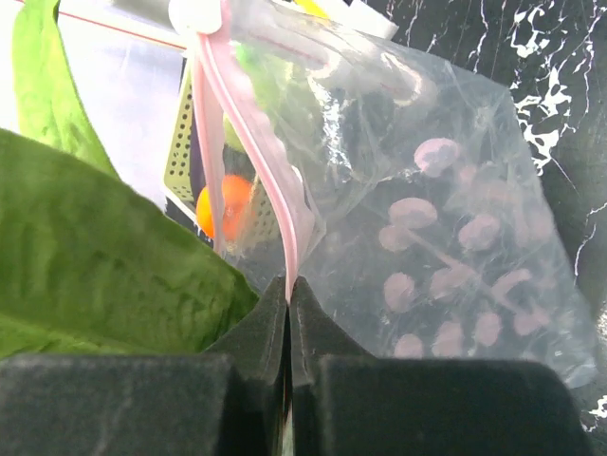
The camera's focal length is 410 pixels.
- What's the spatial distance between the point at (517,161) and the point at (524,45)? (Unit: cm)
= 10.1
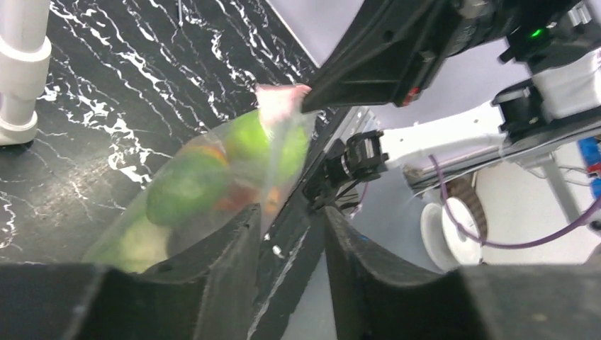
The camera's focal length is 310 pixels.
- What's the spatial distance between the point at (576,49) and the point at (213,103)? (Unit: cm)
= 47.2
